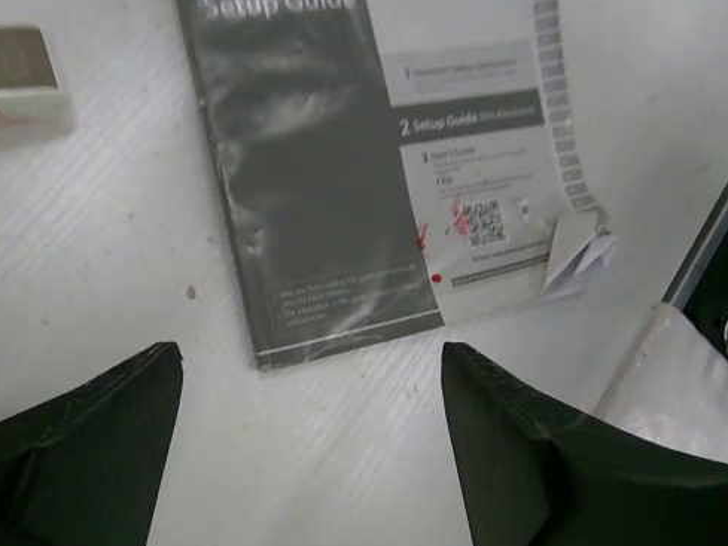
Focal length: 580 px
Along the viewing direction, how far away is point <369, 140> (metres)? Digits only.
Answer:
0.270
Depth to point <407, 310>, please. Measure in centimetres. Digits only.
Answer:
26.5
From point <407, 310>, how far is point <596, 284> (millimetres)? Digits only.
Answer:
123
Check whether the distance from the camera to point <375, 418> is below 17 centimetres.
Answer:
no
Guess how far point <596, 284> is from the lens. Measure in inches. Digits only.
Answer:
12.8
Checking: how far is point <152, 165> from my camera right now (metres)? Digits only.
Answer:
0.243
